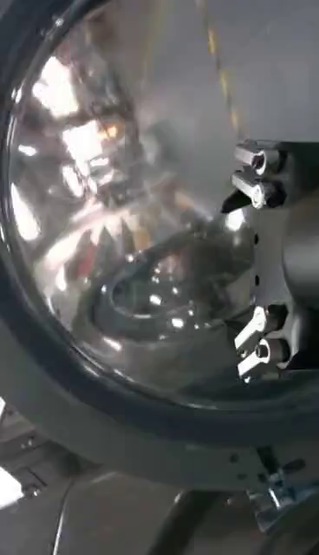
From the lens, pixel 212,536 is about 26 cm away.
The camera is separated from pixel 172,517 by 29 cm.
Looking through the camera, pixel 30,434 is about 46 cm away.
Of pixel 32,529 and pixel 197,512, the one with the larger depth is pixel 32,529.
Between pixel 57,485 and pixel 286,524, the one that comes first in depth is pixel 286,524.
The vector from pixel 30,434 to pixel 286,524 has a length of 39 cm.
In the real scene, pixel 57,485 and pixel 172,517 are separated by 20 cm, point to point.
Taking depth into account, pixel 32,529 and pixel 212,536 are 24 cm apart.
